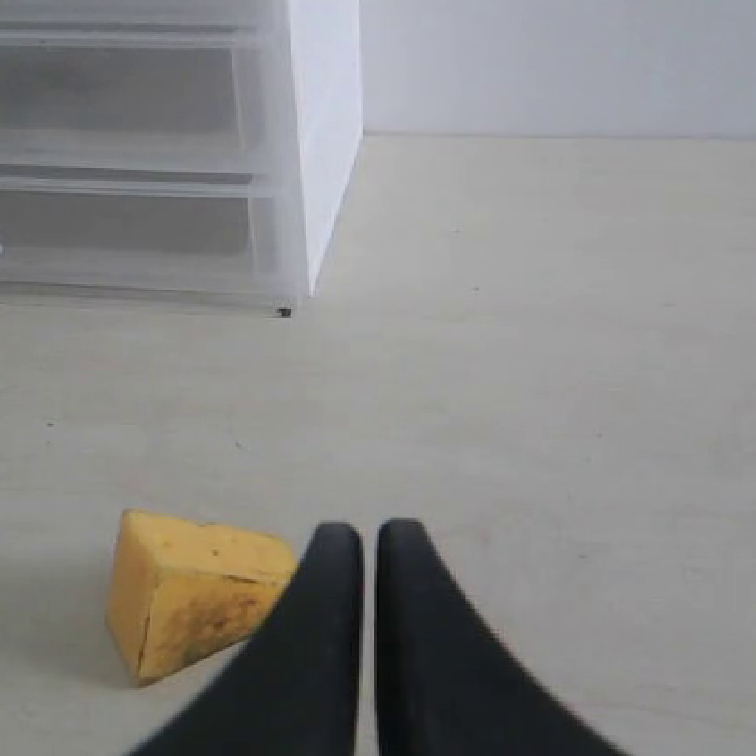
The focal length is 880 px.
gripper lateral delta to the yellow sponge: 5.7 cm to the left
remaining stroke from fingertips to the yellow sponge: 13.9 cm
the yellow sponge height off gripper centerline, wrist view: 10.0 cm down
